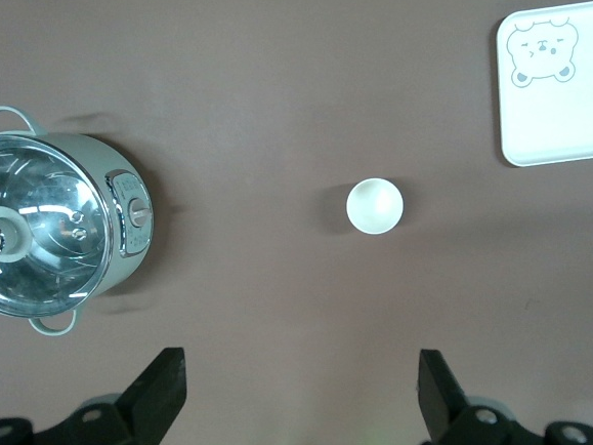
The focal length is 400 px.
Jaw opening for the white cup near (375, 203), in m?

0.080

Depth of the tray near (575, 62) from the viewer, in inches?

22.8

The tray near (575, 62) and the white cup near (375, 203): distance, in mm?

361

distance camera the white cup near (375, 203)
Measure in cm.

58.8

